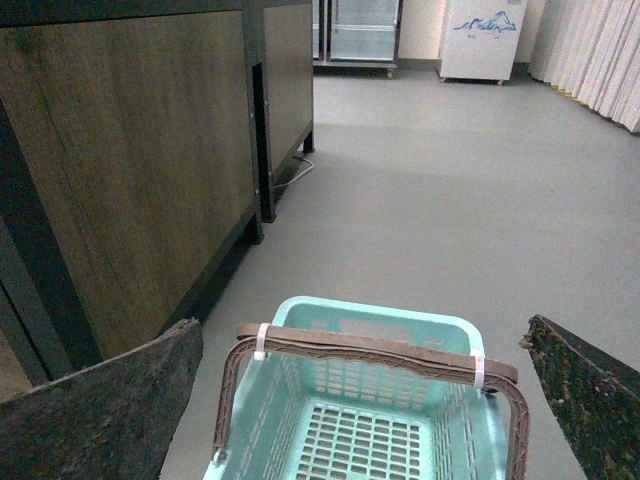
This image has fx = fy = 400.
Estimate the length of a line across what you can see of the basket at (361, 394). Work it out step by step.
Real size: about 26.2 cm
Edge pixels: (222, 388), (516, 388)
Size in pixels = 516 - 222 = 294 px
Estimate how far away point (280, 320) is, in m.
0.540
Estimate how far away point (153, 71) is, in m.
0.569
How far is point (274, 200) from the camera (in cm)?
123.5
